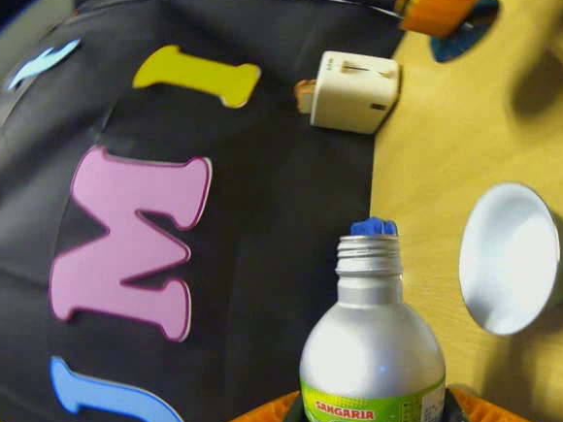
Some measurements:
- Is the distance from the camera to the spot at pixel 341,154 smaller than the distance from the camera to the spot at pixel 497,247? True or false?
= false
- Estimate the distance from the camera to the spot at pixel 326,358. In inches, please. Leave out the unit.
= 4.0
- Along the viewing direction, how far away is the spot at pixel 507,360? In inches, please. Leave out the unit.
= 5.1
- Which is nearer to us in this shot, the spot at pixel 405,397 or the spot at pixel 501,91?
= spot at pixel 405,397
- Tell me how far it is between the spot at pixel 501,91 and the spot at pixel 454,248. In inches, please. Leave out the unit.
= 6.5
